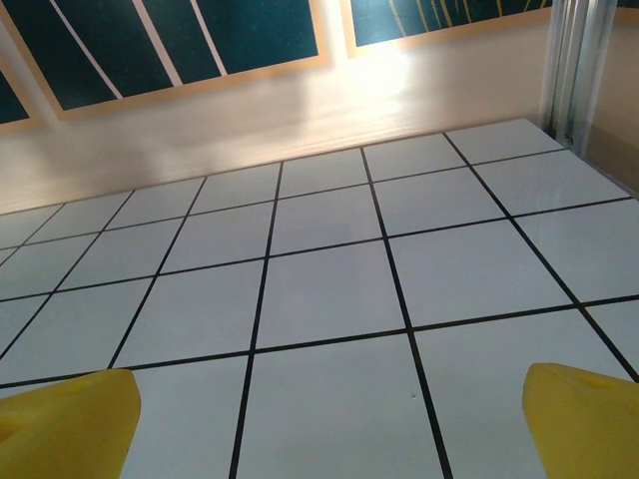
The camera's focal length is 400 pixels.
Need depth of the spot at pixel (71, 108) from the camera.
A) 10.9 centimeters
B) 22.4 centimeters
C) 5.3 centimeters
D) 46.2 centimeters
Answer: D) 46.2 centimeters
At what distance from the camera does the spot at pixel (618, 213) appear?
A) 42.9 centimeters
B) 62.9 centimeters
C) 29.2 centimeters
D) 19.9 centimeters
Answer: C) 29.2 centimeters
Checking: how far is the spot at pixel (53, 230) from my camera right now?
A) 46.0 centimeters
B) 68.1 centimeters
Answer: A) 46.0 centimeters
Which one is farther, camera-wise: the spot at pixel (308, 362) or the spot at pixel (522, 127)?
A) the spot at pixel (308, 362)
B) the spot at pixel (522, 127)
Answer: B) the spot at pixel (522, 127)
